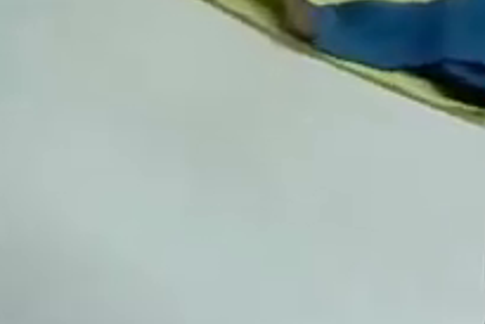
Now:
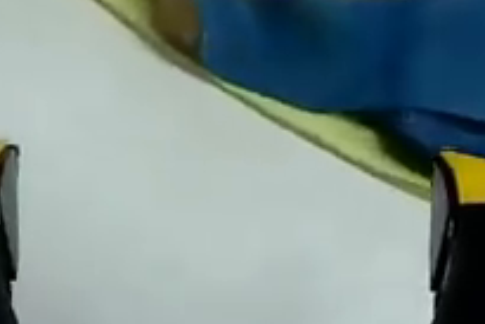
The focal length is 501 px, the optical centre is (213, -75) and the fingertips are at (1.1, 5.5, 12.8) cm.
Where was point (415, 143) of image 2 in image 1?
[452, 82]
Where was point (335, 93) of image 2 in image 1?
[402, 58]
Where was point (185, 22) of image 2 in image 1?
[304, 25]
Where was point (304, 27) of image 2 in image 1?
[374, 20]
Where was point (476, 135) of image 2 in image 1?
out of view
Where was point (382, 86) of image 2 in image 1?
[427, 50]
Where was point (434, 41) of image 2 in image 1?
[455, 22]
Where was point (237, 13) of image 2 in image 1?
[330, 16]
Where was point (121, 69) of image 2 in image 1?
[265, 56]
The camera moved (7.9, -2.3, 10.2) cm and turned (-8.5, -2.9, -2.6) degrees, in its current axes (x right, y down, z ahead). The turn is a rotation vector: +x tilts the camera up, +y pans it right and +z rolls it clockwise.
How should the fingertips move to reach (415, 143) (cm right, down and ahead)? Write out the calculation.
Match in image 1: (452, 82)
Lens distortion: large, but it has little effect on this depth
Without the rotation = (452, 82) rotated by (8.5, 2.9, 2.6) degrees = (469, 17)
Parallax in y = 17 - 143 = -126 px
Pixels from centre = 17 - (-75) = 92 px
Depth = (focal length * move down - pixels from centre * move ahead) / parallax = (501 * (-2.3) - 92 * 10.2) / (-126) = (-1152.3 - 938.4) / (-126) = -2090.7 / (-126) = 16.6 cm
Right of the camera ~ 7.6 cm
Down from the camera ~ 8.3 cm
From the fingertips = (right, down, depth) - fingertips = (7.6, 8.3, 16.6) - (1.1, 5.5, 12.8) = (6.5, 2.8, 3.8) cm
Would closing now pinch that exact spot? no
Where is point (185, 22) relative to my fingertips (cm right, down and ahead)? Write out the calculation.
Match in image 1: (304, 25)
Lens distortion: small
Without the rotation = (304, 25) rotated by (8.5, 2.9, 2.6) degrees = (326, -45)
Parallax in x = 326 - 185 = 141 px
Pixels from centre = 326 - 213 = 113 px
Depth = (focal length * move right - pixels from centre * move ahead) / parallax = (501 * 7.9 - 113 * 10.2) / 141 = (3957.9 - 1152.6) / 141 = 2805.3 / 141 = 19.9 cm
Right of the camera = (x - centre x) * depth / focal length = (185 - 213) * 19.9 / 501 = -1.1 cm
Down from the camera = (y - centre y) * depth / focal length = (22 - (-75)) * 19.9 / 501 = 3.9 cm
From the fingertips = (right, down, depth) - fingertips = (-1.1, 3.9, 19.9) - (1.1, 5.5, 12.8) = (-2.2, -1.6, 7.1) cm
Would closing now pinch that exact spot? no
